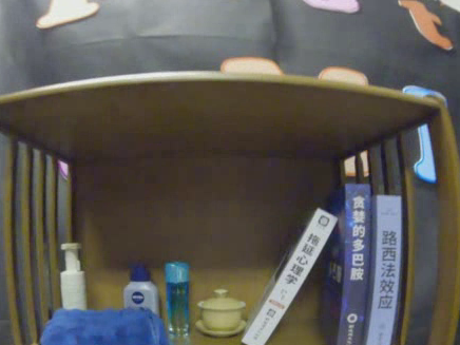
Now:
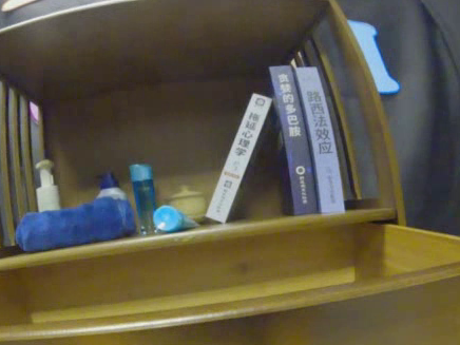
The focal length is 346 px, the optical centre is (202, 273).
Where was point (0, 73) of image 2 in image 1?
[23, 135]
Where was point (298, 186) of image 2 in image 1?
[345, 333]
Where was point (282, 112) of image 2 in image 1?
[347, 244]
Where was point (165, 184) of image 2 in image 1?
[200, 280]
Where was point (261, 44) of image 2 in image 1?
[336, 135]
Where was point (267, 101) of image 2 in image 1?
[332, 221]
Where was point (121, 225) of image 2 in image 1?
out of view
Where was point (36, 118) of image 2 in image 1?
[64, 180]
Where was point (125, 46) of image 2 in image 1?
[177, 123]
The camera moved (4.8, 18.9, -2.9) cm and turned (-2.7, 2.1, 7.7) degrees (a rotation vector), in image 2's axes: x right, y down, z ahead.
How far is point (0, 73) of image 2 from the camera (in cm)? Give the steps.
In image 1: (23, 135)
Lens distortion: too large to triangulate
Depth by eye ~ 42.4 cm
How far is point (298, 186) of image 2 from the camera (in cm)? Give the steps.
In image 1: (345, 333)
Lens distortion: too large to triangulate
Depth by eye ~ 47.2 cm
